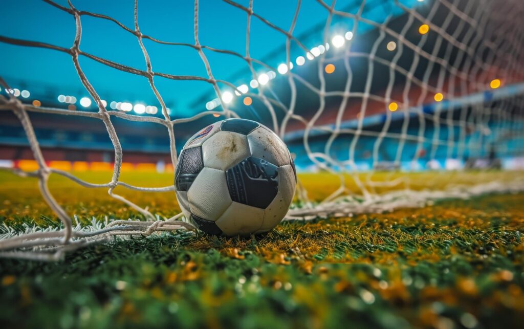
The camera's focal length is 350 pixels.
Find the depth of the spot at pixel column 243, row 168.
approx. 60.8 centimetres
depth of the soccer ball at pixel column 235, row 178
approx. 60.3 centimetres
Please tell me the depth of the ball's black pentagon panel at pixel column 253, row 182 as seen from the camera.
approx. 60.7 centimetres
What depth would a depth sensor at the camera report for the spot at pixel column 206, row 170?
approx. 61.7 centimetres
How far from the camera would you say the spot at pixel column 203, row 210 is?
approx. 62.1 centimetres
